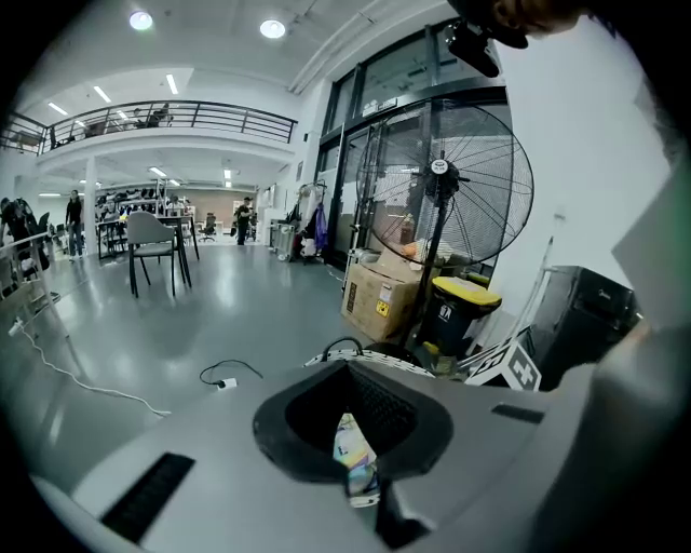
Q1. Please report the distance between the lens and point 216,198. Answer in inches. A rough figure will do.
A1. 193 inches.

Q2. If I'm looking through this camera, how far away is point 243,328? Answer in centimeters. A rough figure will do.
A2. 104 centimeters.

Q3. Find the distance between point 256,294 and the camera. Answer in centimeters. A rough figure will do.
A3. 158 centimeters.

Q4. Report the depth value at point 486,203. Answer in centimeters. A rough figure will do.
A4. 113 centimeters.

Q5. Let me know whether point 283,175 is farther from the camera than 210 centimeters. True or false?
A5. True.

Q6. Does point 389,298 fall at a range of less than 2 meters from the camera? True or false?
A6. True.

